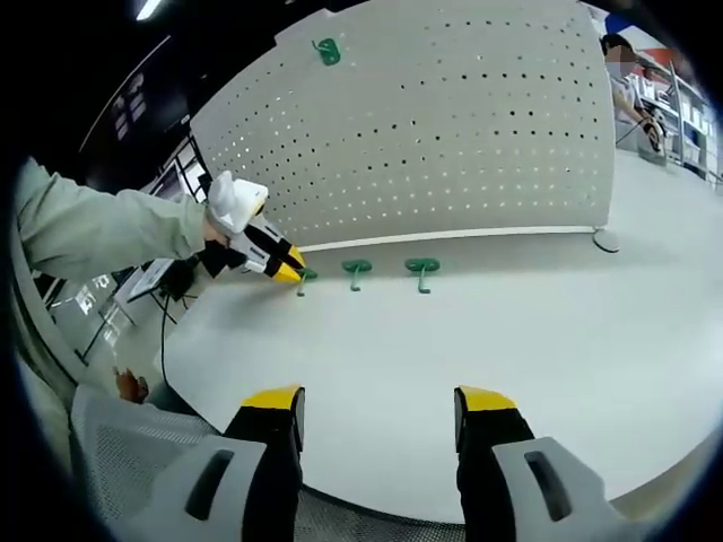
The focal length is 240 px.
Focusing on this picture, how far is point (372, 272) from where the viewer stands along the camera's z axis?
339mm

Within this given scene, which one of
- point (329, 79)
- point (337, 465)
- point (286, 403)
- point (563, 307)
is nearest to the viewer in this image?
point (286, 403)

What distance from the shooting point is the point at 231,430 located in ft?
0.197

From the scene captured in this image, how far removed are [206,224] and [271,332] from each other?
0.181m

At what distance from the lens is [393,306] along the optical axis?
27.7 centimetres

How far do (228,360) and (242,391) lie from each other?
69mm

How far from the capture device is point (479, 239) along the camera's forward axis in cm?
32.7

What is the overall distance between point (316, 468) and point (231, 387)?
0.162 metres

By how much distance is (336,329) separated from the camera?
0.904 ft

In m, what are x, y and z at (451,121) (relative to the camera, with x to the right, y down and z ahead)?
(0.094, -0.194, 0.239)

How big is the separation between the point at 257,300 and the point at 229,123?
1.080 ft

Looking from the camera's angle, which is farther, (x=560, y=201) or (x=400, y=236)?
(x=400, y=236)

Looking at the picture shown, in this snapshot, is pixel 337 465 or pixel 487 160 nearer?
pixel 337 465

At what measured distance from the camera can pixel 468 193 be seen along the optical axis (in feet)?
0.982

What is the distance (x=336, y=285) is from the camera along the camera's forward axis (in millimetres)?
341

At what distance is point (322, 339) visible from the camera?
26.9 centimetres

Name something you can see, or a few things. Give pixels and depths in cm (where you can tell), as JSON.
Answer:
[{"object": "strip light", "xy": [147, 9]}, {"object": "pale perforated panel", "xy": [452, 124], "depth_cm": 24.2}]

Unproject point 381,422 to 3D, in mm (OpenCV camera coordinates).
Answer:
(5, 122, 174)
